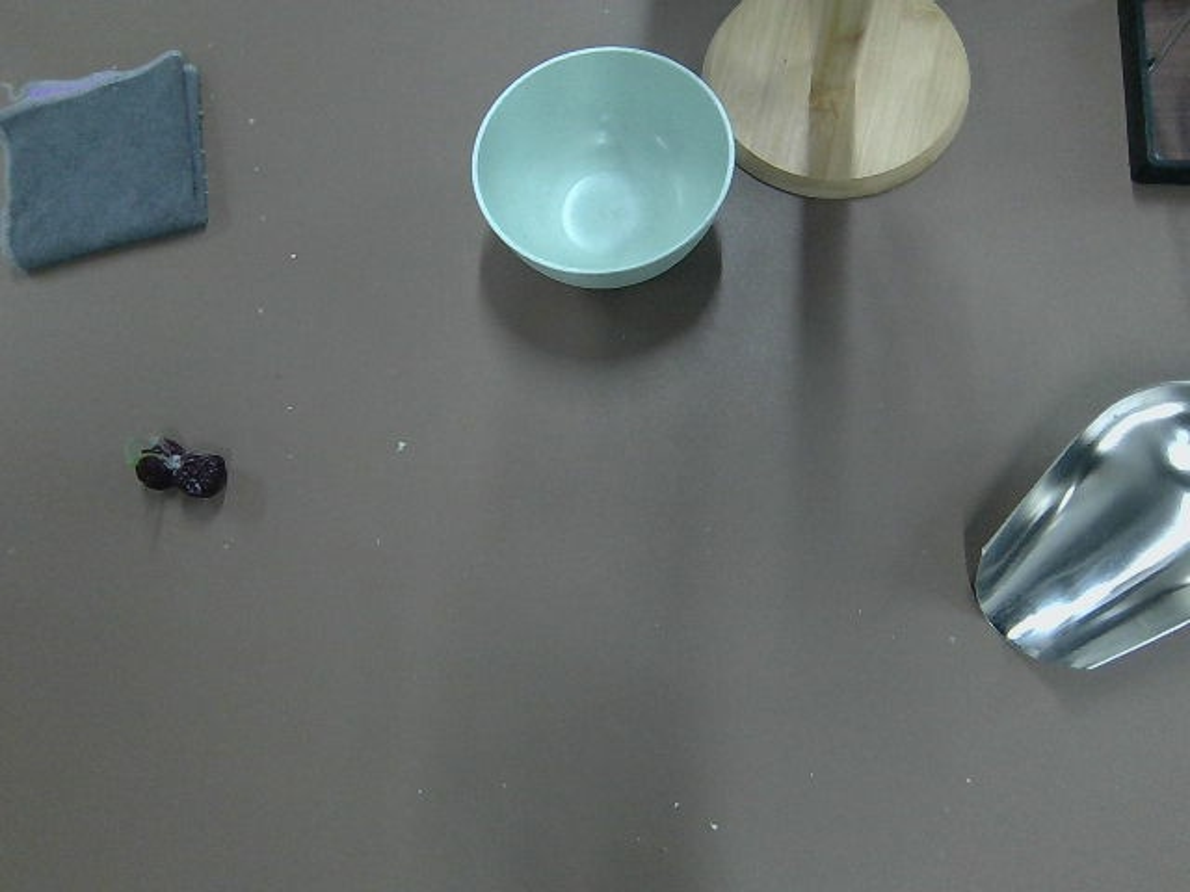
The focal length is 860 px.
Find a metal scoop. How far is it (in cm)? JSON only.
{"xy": [1096, 541], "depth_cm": 39.2}
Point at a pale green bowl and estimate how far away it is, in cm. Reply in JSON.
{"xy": [601, 168], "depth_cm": 48.7}
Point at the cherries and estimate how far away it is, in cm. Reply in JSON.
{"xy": [181, 471], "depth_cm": 45.4}
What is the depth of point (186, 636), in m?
0.448
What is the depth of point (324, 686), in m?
0.434
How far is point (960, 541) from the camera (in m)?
0.423
